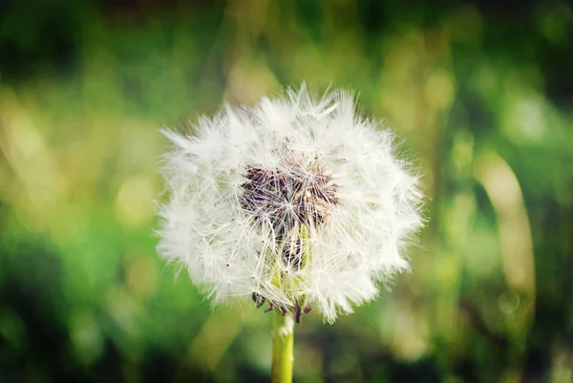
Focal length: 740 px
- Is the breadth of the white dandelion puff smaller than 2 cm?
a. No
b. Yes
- a
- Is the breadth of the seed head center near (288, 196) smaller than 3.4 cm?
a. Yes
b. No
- a
